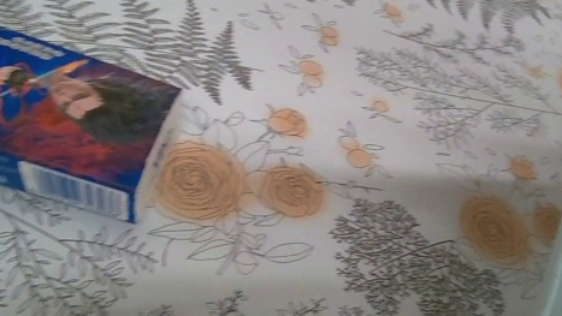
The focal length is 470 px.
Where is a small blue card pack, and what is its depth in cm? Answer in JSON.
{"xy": [28, 114], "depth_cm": 15.3}
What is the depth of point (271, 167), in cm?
21.1
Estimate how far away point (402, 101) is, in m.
0.264
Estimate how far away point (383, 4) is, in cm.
30.8
